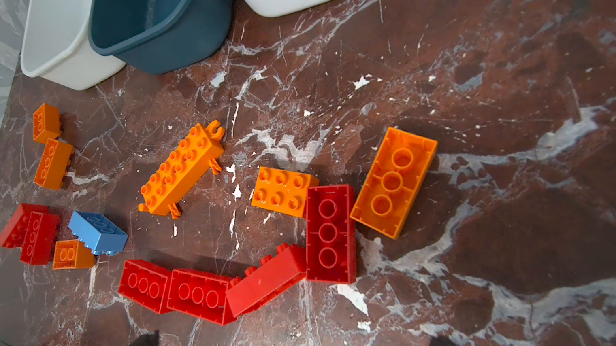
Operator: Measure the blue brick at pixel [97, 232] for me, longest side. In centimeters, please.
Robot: 6.9 cm.
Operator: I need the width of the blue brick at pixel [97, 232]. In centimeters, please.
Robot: 3.9 cm.
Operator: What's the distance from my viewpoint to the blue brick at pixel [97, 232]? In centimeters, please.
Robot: 29.3 cm.
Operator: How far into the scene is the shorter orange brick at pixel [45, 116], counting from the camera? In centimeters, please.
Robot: 41.6 cm.
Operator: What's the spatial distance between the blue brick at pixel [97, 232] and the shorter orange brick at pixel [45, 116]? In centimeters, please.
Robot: 25.3 cm.
